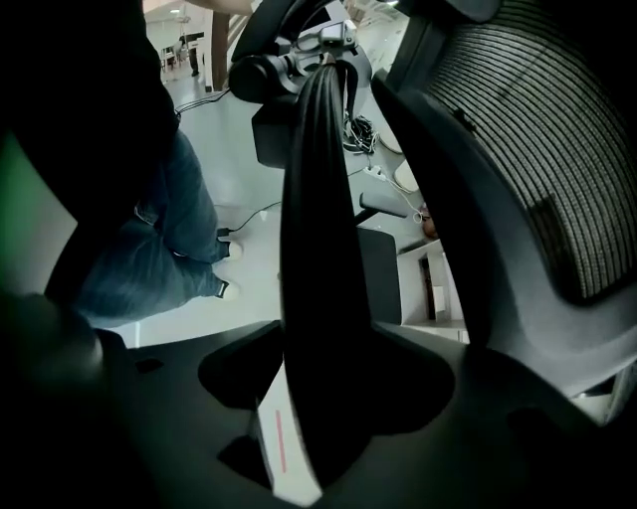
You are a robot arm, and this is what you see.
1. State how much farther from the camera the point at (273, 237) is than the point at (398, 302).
38.8 centimeters
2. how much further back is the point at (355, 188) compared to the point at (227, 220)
18.5 centimeters
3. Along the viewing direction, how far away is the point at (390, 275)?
79.5 centimeters
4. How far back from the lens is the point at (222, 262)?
97.6 centimeters
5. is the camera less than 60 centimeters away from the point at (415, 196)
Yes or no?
No
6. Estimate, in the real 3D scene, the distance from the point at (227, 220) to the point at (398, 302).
127.5 centimeters
